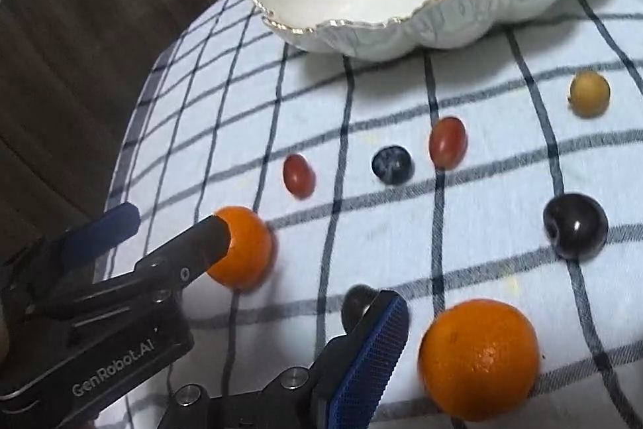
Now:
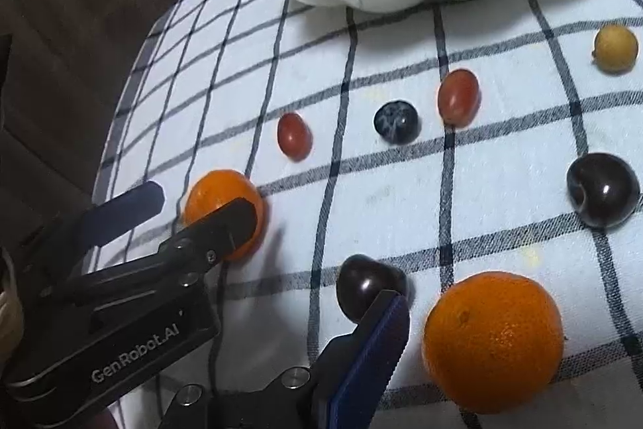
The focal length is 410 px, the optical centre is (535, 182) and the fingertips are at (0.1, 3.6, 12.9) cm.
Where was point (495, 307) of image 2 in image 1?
[480, 328]
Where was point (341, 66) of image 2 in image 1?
[340, 110]
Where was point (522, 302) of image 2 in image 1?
[503, 323]
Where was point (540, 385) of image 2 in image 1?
[520, 397]
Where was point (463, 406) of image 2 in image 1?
[454, 416]
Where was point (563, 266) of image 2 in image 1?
[541, 294]
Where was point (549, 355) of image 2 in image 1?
[528, 371]
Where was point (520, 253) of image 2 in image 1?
[503, 282]
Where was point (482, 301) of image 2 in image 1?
[468, 323]
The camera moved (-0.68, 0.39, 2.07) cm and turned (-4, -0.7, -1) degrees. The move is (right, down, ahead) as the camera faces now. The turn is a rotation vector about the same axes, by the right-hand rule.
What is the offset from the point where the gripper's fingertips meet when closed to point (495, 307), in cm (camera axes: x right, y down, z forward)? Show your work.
In image 1: (480, 328)
Lens distortion: too large to triangulate
Depth by eye ≈ 11.4 cm
Right of the camera = (x − centre x) × depth / focal length = (495 − 535) × 11.4 / 410 = -1.1 cm
Down from the camera = (y − centre y) × depth / focal length = (307 − 182) × 11.4 / 410 = 3.5 cm
Offset = (right, down, depth) − fingertips = (-1.1, 3.5, 11.4) − (0.1, 3.6, 12.9) = (-1.2, -0.1, -1.5) cm
If I closed now, would that point be between the fingertips? yes
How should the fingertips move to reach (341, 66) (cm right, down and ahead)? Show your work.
In image 1: (340, 110)
Lens distortion: too large to triangulate
Depth by eye ≈ 21.8 cm
Right of the camera ≈ -11.6 cm
Down from the camera ≈ -6.9 cm
Offset = (right, down, depth) − fingertips = (-11.6, -6.9, 21.8) − (0.1, 3.6, 12.9) = (-11.7, -10.5, 8.9) cm
If I closed now, would that point be between the fingertips? no
